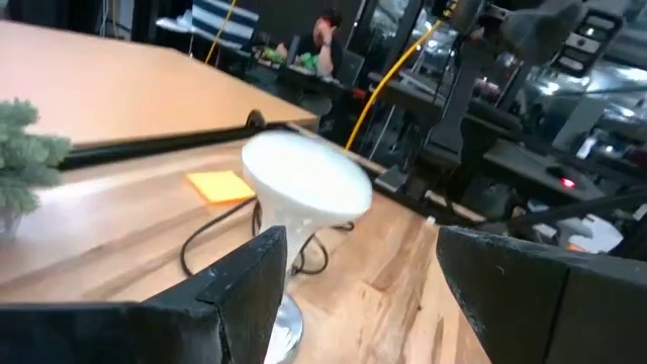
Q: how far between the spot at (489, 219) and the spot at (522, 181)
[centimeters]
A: Around 11.9 centimeters, point to point.
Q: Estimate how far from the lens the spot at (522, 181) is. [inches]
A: The camera is 23.4 inches from the spot at (522, 181).
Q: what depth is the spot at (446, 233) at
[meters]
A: 0.105 meters or so.
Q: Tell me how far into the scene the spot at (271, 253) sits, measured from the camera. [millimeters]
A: About 88 millimeters.
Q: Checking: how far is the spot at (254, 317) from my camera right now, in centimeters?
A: It's 7.6 centimeters away.
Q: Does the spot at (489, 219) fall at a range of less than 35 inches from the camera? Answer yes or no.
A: yes
